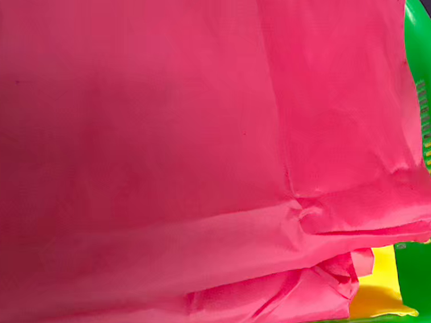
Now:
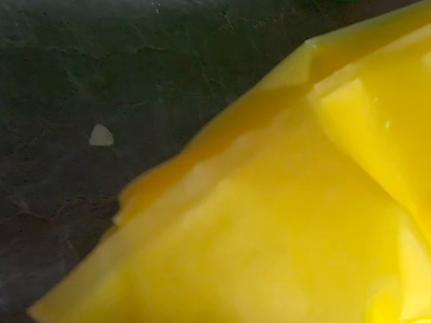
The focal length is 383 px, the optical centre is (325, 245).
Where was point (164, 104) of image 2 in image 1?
out of view
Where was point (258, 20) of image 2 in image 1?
hidden
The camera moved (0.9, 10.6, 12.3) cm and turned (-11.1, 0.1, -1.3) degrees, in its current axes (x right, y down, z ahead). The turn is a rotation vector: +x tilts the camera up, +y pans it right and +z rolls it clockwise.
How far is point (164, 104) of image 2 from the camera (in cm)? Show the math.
Same point in image 1: out of view, so can't triangulate
Estimated depth ≈ 16.9 cm
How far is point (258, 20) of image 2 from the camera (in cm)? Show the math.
Same point in image 1: hidden, so can't triangulate
Estimated depth ≈ 19.7 cm
